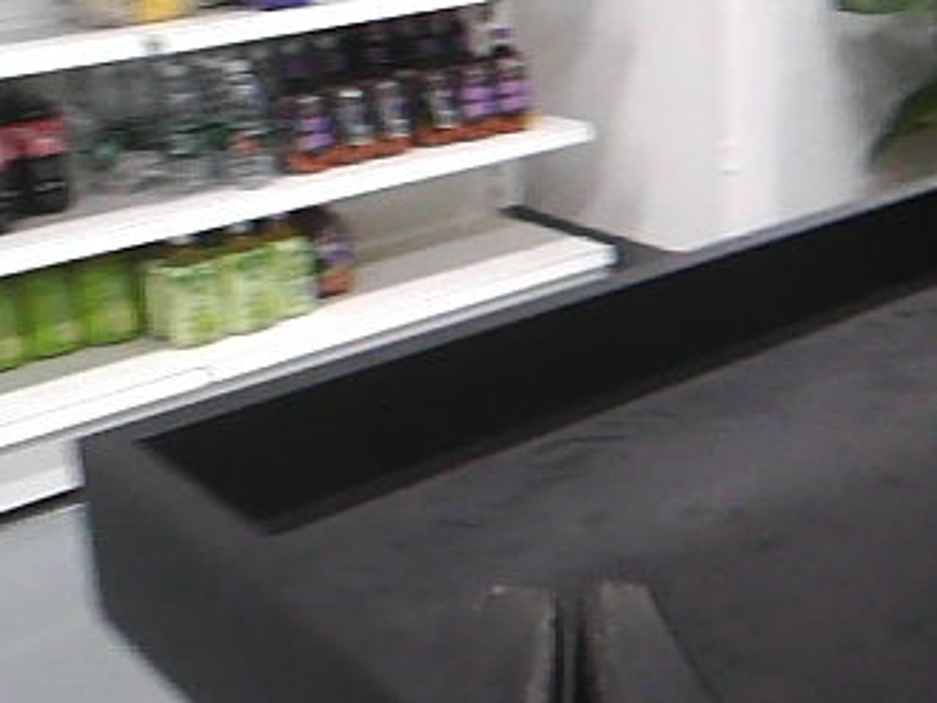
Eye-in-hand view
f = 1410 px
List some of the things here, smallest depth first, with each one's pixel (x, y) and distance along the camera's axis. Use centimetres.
- dark soda bottle: [38, 132]; 244.3 cm
- clear plastic bottle: [243, 106]; 261.6 cm
- clear plastic bottle: [186, 146]; 263.1 cm
- dark soda bottle: [514, 106]; 286.3 cm

